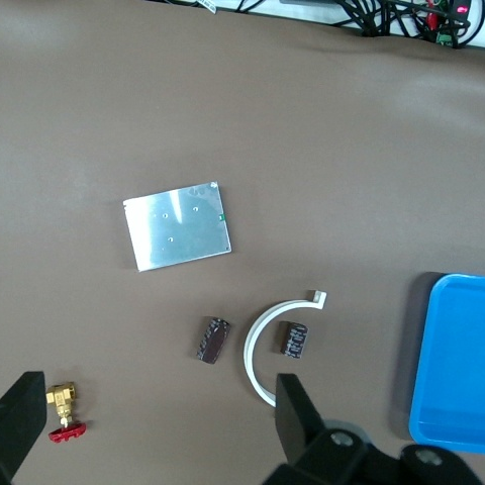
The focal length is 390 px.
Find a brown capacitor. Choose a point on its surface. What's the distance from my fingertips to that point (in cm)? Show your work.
Where the fingertips would meet: at (160, 394), depth ~ 16.4 cm
Brown capacitor: at (212, 338), depth ~ 55.6 cm
Ahead = object depth - fingertip depth = 55.6 - 16.4 = 39.2 cm
Right of the fingertips ~ 4.9 cm
Down from the fingertips ~ 6.9 cm
Total distance = sqrt(ahead**2 + right**2 + down**2) = sqrt(39.2**2 + 4.9**2 + 6.9**2) = 40.1 cm
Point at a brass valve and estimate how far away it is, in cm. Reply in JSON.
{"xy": [66, 409], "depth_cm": 55.7}
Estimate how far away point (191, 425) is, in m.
0.589
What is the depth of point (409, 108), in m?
0.581
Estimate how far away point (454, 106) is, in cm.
58.4
